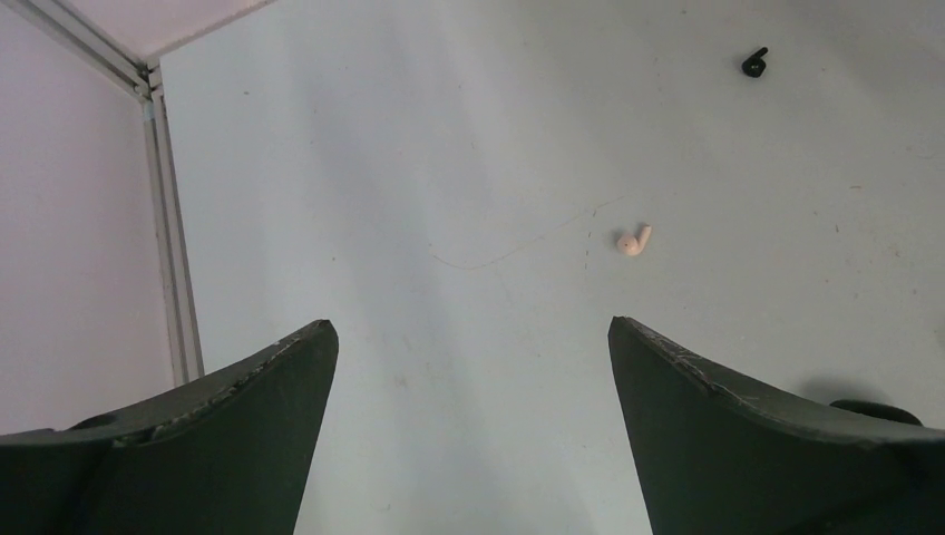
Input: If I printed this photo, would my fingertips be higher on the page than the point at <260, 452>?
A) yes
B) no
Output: A)
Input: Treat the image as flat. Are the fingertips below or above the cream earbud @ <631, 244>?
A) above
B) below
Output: B)
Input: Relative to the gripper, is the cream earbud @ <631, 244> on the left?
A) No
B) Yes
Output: A)
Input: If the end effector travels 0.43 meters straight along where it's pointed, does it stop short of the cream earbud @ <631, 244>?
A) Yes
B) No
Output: B)
